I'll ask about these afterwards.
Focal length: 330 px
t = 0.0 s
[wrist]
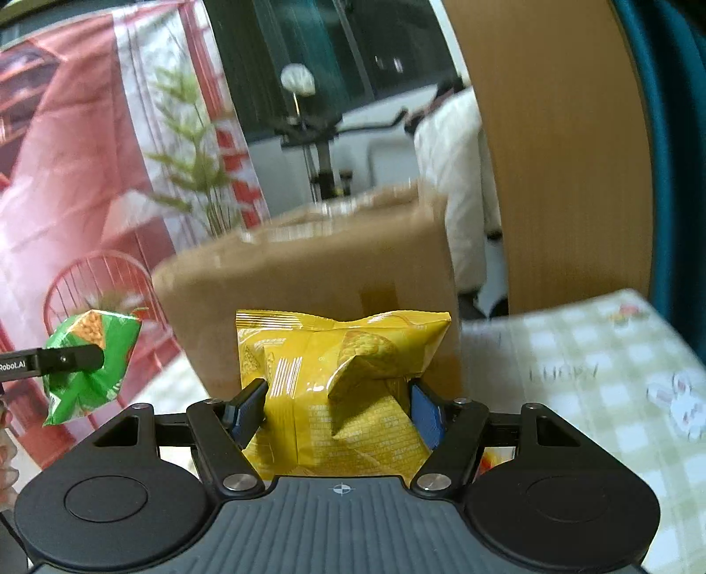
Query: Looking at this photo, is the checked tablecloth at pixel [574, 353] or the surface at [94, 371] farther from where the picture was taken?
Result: The checked tablecloth at pixel [574, 353] lies farther out.
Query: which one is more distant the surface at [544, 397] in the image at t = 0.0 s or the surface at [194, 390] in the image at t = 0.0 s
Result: The surface at [194, 390] in the image at t = 0.0 s, I'd say.
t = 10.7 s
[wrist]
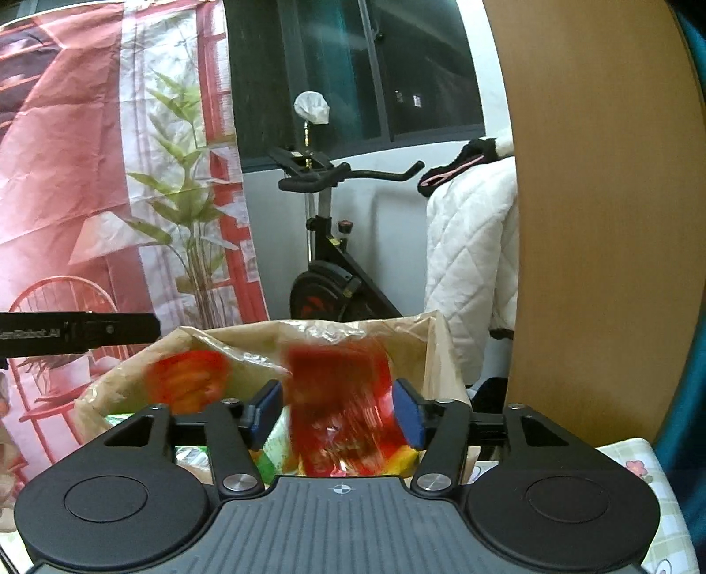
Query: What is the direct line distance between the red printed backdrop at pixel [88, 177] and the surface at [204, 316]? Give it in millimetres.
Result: roughly 594mm
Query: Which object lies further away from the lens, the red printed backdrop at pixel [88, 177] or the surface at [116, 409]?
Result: That's the red printed backdrop at pixel [88, 177].
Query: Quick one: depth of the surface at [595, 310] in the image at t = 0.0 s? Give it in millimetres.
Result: It's 402mm away.
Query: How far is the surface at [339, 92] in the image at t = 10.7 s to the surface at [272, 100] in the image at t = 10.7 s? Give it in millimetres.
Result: About 372mm.
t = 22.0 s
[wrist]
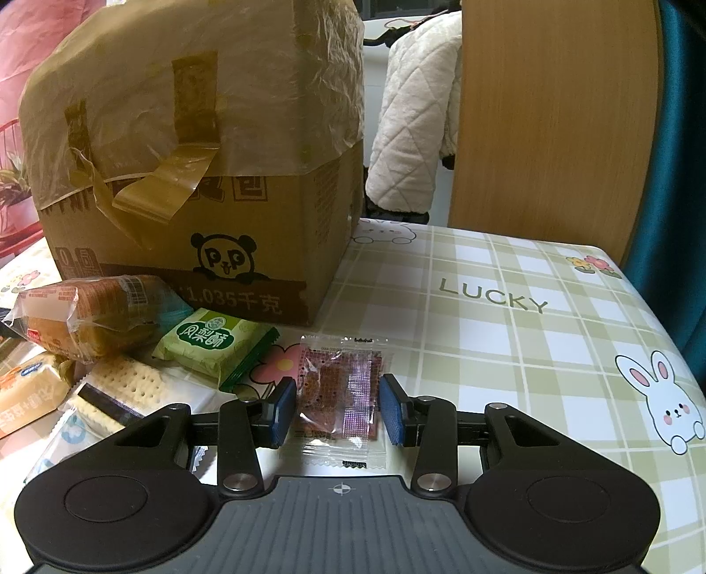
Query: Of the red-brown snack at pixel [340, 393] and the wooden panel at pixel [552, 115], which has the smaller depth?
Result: the red-brown snack
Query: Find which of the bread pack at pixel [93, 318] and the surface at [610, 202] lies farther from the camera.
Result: My answer is the surface at [610, 202].
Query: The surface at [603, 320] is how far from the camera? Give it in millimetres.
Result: It's about 216mm away.
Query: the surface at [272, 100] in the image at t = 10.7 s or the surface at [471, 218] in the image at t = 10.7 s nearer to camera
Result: Looks like the surface at [471, 218] in the image at t = 10.7 s.
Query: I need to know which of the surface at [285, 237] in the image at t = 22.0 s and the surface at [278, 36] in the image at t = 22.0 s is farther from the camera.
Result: The surface at [285, 237] in the image at t = 22.0 s is the farther one.
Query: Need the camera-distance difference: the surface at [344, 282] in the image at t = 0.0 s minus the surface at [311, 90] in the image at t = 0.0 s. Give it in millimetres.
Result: Roughly -1223mm.
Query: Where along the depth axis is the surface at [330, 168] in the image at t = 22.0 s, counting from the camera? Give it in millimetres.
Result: Looks like 201mm.
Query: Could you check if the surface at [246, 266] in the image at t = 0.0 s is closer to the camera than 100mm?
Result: No
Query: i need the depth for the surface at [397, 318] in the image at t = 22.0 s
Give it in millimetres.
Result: 227mm or so.
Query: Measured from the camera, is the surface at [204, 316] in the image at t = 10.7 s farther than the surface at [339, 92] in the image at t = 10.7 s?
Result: No
